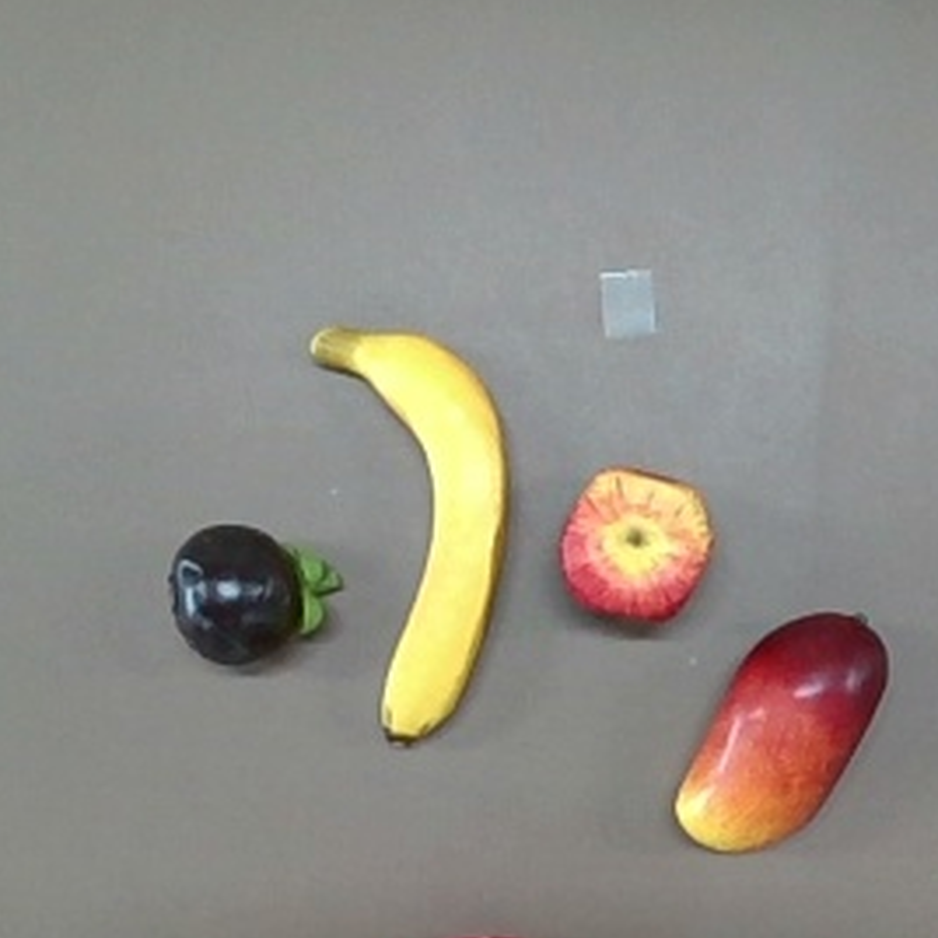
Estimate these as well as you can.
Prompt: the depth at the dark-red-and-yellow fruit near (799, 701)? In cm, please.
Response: Around 58.6cm.

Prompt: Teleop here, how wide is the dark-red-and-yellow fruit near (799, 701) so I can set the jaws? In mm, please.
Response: My estimate is 61mm.

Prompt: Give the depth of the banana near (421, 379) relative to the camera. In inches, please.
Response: Roughly 23.7in.

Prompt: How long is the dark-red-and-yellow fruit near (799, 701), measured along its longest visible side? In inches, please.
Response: About 4.7in.

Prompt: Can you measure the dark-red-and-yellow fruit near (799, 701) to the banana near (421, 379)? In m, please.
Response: Roughly 0.219m.

